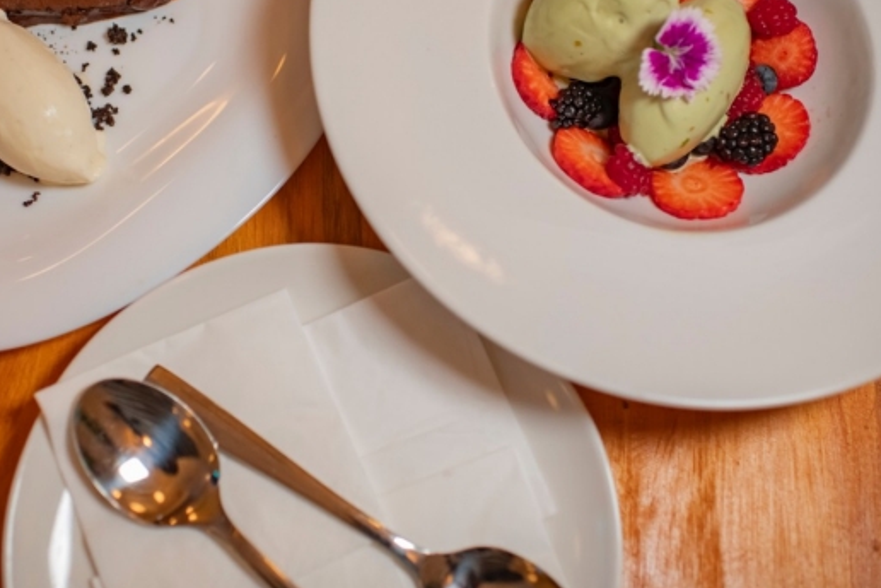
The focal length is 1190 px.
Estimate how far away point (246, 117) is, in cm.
38.0
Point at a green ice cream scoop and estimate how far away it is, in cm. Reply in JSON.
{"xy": [699, 110], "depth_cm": 34.4}
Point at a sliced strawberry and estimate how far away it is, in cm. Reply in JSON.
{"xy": [697, 190], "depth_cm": 35.7}
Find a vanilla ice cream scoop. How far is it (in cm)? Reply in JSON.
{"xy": [24, 101], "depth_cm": 37.3}
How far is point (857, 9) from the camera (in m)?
0.351
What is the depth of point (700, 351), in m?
0.311
